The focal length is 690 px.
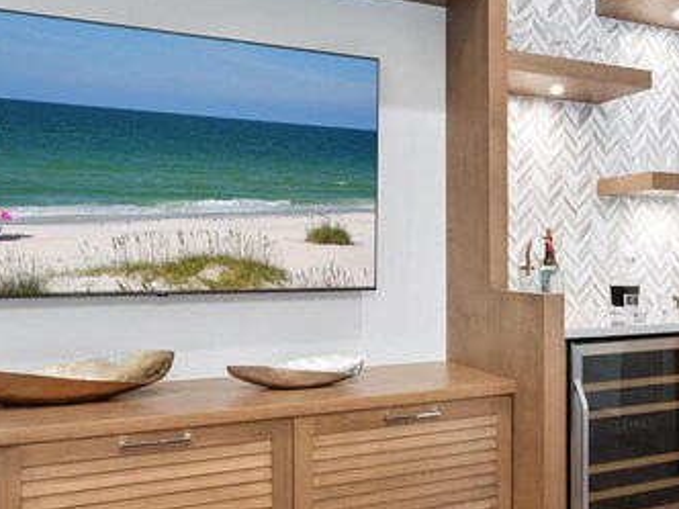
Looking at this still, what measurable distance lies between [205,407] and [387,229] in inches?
40.1

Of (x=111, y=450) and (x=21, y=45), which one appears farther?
(x=21, y=45)

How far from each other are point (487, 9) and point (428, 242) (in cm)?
89

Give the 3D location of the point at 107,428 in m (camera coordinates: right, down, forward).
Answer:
(-0.58, 0.44, 1.81)

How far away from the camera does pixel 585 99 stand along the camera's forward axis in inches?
115

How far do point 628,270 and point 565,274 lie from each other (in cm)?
31

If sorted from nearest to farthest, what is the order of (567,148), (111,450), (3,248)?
(111,450) → (3,248) → (567,148)

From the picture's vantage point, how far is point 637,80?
8.74 ft

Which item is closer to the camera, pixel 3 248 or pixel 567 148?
pixel 3 248

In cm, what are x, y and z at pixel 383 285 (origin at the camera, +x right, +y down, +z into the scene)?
(18, 12, 262)

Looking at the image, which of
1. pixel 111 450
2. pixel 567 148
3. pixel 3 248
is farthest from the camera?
pixel 567 148

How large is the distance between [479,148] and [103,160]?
1279 mm

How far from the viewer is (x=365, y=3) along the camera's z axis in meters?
2.60

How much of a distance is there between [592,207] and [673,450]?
1082 mm

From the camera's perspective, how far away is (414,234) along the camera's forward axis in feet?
8.73

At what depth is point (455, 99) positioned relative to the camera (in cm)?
265

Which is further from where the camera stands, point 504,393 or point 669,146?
point 669,146

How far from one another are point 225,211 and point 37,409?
0.84 metres

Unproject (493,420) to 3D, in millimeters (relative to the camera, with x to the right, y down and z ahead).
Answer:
(512, 544, 2216)

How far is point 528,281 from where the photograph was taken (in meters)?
2.79

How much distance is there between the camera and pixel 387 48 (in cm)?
263

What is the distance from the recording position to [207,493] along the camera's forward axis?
1.90 meters

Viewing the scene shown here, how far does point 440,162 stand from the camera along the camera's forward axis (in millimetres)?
2698
